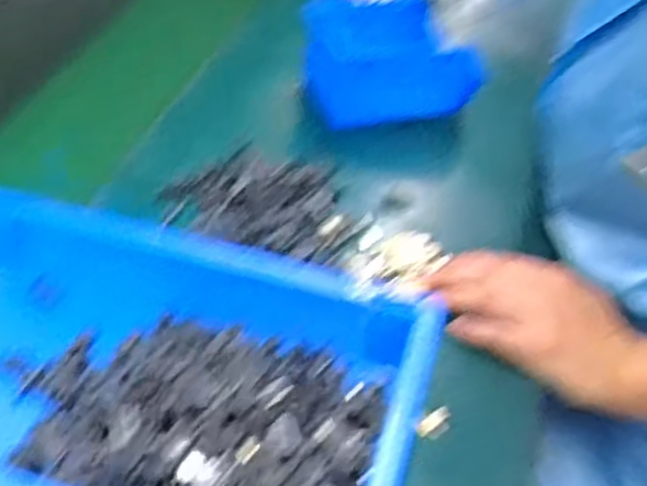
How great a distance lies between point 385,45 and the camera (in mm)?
806

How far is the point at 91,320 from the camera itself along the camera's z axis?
516 mm

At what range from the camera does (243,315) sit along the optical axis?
0.522 meters

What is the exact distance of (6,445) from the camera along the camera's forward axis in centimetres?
42.3

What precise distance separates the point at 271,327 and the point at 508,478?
0.162 meters

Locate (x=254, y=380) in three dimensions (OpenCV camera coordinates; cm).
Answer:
(-3.8, 7.6, 45.2)

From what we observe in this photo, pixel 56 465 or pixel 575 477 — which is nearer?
pixel 56 465

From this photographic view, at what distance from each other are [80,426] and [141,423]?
36mm

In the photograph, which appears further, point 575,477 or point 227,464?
point 575,477

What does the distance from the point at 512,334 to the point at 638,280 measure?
0.102 meters

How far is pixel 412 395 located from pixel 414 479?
58 mm

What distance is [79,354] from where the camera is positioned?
1.596 feet

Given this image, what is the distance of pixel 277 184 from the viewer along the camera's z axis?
646 mm

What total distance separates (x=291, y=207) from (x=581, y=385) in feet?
0.777

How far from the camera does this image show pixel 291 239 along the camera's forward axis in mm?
623

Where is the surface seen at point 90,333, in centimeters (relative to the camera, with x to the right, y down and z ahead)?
(-14.5, 5.6, 50.1)

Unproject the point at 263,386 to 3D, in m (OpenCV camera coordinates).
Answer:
(-0.034, 0.079, 0.452)

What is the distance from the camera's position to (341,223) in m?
0.638

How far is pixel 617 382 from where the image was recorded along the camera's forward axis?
0.543 meters

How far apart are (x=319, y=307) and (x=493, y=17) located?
566 millimetres
